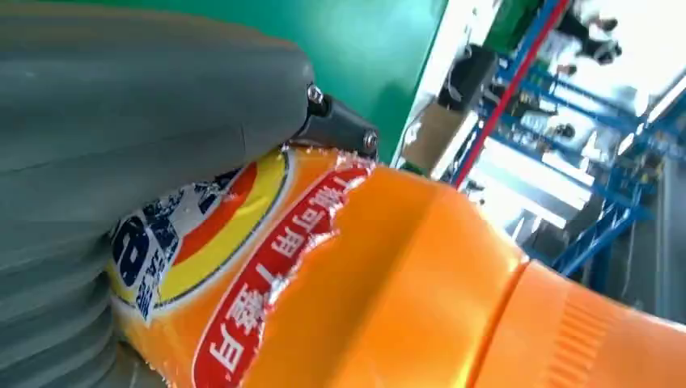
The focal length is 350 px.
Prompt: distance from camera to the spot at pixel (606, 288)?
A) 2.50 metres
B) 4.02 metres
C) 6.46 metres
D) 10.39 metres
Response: B

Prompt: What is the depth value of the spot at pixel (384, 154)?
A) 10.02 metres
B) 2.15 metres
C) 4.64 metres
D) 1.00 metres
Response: D

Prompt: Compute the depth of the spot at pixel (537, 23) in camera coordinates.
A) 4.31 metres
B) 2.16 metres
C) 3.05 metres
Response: B

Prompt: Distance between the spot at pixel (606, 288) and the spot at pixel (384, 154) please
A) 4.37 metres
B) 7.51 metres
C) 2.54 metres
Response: A

